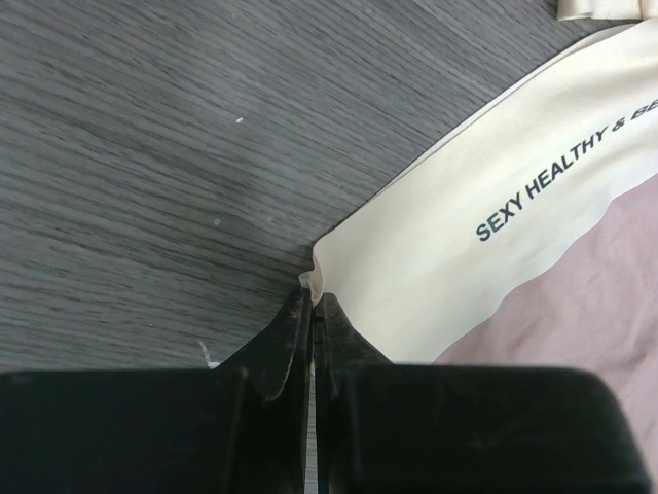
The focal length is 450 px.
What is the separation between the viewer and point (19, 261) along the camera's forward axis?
0.12 meters

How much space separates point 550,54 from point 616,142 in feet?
0.16

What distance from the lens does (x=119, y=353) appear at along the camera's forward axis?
0.435 ft

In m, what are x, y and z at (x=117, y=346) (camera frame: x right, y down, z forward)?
(-0.064, 0.030, 0.132)

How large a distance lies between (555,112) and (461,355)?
0.10 metres

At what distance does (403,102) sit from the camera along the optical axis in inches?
5.63

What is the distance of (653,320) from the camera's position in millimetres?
233

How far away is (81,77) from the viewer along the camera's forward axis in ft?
0.35

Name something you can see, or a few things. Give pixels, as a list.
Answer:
- cream band [539,175]

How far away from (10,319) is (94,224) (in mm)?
35

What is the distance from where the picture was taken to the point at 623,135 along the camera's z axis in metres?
0.18

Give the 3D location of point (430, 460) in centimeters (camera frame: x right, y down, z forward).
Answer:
(0.7, 1.5, 3.0)

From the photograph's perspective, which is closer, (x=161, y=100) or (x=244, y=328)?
(x=161, y=100)

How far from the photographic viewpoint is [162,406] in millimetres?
32

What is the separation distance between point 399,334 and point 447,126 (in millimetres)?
78

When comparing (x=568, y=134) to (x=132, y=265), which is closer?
(x=132, y=265)

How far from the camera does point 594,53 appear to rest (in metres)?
0.16

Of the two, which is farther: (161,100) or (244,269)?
(244,269)
